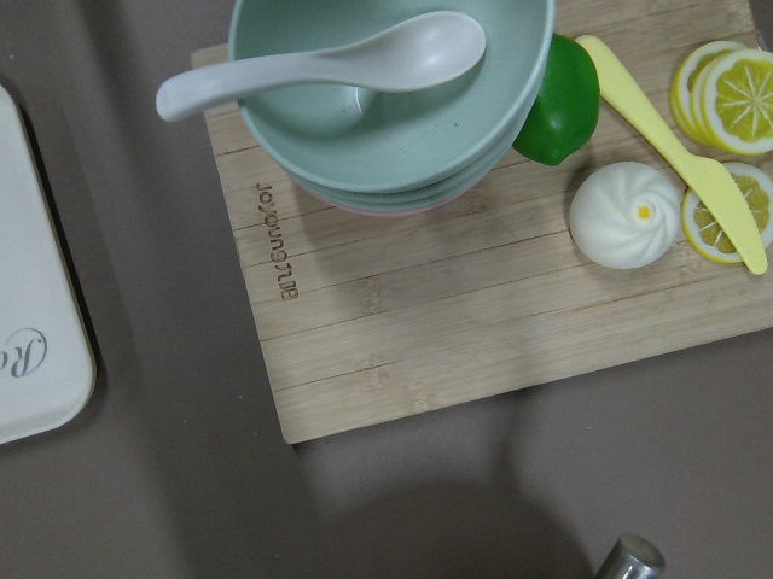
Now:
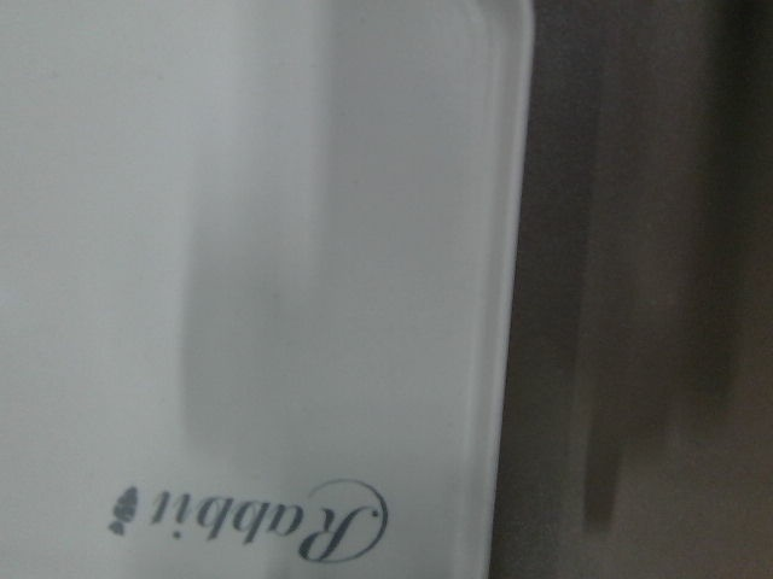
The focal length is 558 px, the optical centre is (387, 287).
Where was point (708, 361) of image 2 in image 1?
[156, 214]
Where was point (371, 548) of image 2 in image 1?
[44, 358]
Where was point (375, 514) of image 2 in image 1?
[39, 341]
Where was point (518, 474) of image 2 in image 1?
[97, 296]
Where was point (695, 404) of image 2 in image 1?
[158, 235]
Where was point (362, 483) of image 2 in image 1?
[29, 328]
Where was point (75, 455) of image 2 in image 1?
out of view
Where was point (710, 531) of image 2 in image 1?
[189, 289]
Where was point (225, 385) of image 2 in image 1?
out of view
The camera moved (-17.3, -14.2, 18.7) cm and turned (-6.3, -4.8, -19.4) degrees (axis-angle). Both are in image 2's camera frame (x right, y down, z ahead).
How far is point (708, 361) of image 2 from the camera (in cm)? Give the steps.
Match in image 1: (156, 214)
Lens distortion: small
Without the rotation = (156, 214) rotated by (6.3, 4.8, 19.4) degrees = (250, 89)
Disparity in x = 250 - 708 = -458 px
Pixels from centre = 250 - 387 = -137 px
Depth = (focal length * move right - pixels from centre * move ahead) / disparity = (558 * (-17.3) - (-137) * 18.7) / (-458) = (-9653.4 - (-2561.9)) / (-458) = -7091.5 / (-458) = 15.5 cm
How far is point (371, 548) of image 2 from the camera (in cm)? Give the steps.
Match in image 1: (44, 358)
Lens distortion: small
Without the rotation = (44, 358) rotated by (6.3, 4.8, 19.4) degrees = (110, 191)
Disparity in y = 191 - 548 = -357 px
Pixels from centre = 191 - 287 = -96 px
Depth = (focal length * move down - pixels from centre * move ahead) / disparity = (558 * (-14.2) - (-96) * 18.7) / (-357) = (-7923.6 - (-1795.2)) / (-357) = -6128.4 / (-357) = 17.2 cm
